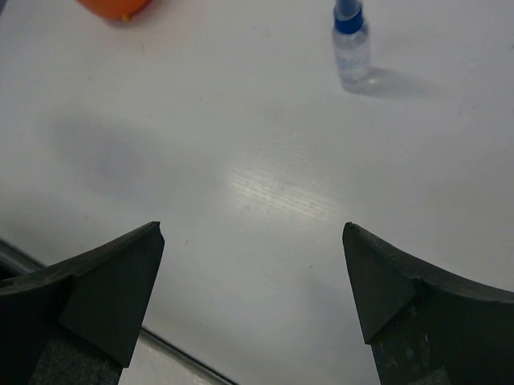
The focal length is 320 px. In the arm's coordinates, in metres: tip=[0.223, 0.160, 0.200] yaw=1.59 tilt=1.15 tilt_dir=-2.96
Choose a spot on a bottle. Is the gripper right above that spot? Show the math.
Bottle: pixel (350, 34)
Going straight down, the gripper lands at: (321, 252)
Gap right in the image ≈ 0.048 m
Gap up in the image ≈ 0.165 m
Image right, in the arm's axes = (cos(yaw), sin(yaw)) = (cos(1.59), sin(1.59)) = (-0.019, 1.000)
Image up, in the arm's axes = (-sin(yaw), cos(yaw)) = (-1.000, -0.019)
Move = gap right × image right + gap up × image up = 0.048 × (-0.019, 1.000) + 0.165 × (-1.000, -0.019) = (-0.166, 0.045) m
Target = tip + move = (0.223, 0.160) + (-0.166, 0.045) = (0.057, 0.205) m
Distance to move = √((-0.166)² + 0.045²) = 0.172 m
Lined up (within 0.02 m)? 0.172 ≥ 0.02, so no
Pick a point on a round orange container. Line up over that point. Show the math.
Round orange container: pixel (113, 14)
Going straight down, the gripper lands at: (321, 252)
Gap right in the image ≈ -0.271 m
Gap up in the image ≈ 0.332 m
Image right, in the arm's axes = (cos(yaw), sin(yaw)) = (cos(1.59), sin(1.59)) = (-0.019, 1.000)
Image up, in the arm's axes = (-sin(yaw), cos(yaw)) = (-1.000, -0.019)
Move = gap right × image right + gap up × image up = -0.271 × (-0.019, 1.000) + 0.332 × (-1.000, -0.019) = (-0.327, -0.277) m
Target = tip + move = (0.223, 0.160) + (-0.327, -0.277) = (-0.104, -0.117) m
Distance to move = √((-0.327)² + (-0.277)²) = 0.429 m
Lined up to begin with (within 0.02 m)? 0.429 ≥ 0.02, so no
